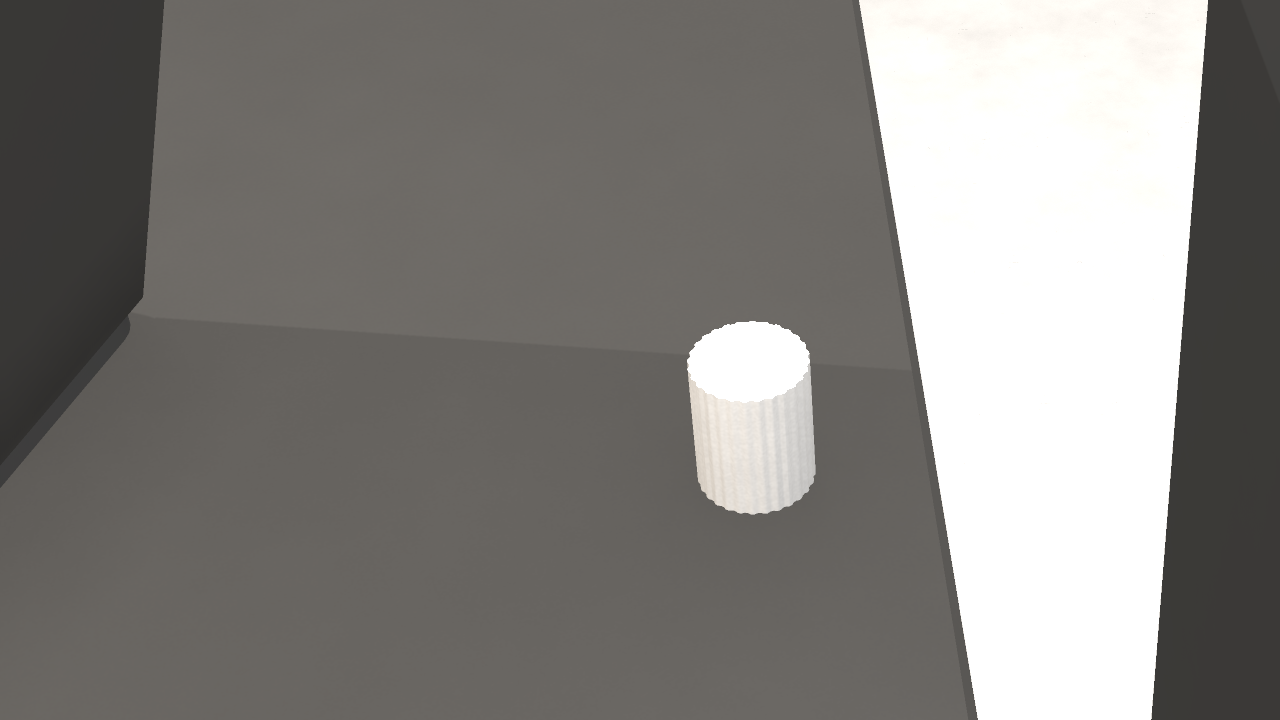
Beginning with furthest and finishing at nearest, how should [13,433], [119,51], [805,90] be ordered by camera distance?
[805,90], [13,433], [119,51]

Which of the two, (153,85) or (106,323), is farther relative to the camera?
(106,323)

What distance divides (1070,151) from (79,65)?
1.628 m

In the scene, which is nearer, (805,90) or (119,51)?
(119,51)

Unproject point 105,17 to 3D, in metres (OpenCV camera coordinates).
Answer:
(-0.101, -0.065, 0.471)

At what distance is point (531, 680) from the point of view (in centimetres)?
47.3

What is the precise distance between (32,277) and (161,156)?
0.409 feet

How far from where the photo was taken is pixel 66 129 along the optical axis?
1.562ft

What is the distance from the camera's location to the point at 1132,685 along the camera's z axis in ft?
5.241

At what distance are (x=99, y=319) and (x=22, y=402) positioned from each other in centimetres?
3.0

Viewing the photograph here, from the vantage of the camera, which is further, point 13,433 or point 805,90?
point 805,90

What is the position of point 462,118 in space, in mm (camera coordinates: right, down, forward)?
(-44, -60, 613)

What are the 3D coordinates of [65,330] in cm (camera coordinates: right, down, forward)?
(-12.1, -0.6, 52.2)

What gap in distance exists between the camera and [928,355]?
185.4 centimetres

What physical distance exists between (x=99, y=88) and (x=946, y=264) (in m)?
1.489

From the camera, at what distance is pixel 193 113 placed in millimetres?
625

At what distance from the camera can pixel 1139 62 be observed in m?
2.113

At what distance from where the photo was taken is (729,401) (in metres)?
0.482

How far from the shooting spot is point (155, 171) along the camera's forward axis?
0.607 metres

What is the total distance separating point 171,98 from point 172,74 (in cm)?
1.1

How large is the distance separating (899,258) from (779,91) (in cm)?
7.0

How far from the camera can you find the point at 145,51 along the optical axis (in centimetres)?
49.7

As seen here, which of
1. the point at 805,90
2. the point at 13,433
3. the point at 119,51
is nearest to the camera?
the point at 119,51
